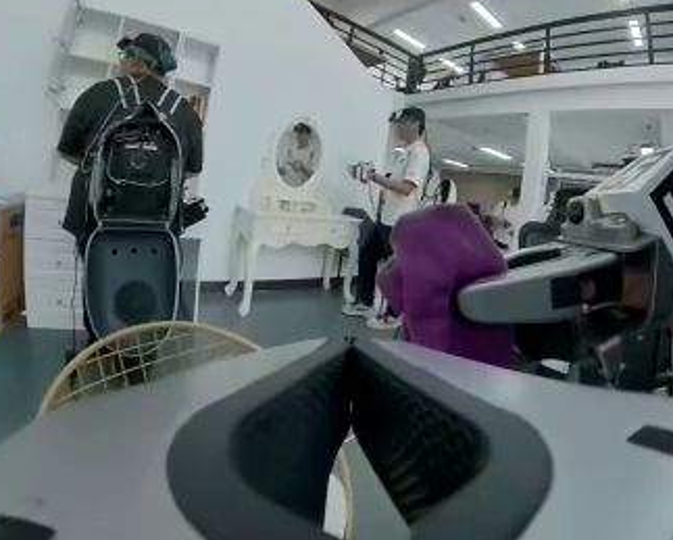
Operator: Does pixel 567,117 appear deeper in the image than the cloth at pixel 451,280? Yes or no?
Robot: yes
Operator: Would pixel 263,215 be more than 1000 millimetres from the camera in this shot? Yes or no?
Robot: yes
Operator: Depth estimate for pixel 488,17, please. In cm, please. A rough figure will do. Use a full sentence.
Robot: Pixel 488,17 appears at a camera distance of 473 centimetres.
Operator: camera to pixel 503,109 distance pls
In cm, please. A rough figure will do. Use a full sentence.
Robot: Along the camera's viewing axis, pixel 503,109 is 351 centimetres out.
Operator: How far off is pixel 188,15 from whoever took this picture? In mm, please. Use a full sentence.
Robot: The z-distance from the camera to pixel 188,15 is 1661 millimetres.
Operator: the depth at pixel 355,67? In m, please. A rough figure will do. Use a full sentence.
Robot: Pixel 355,67 is at a depth of 2.60 metres.
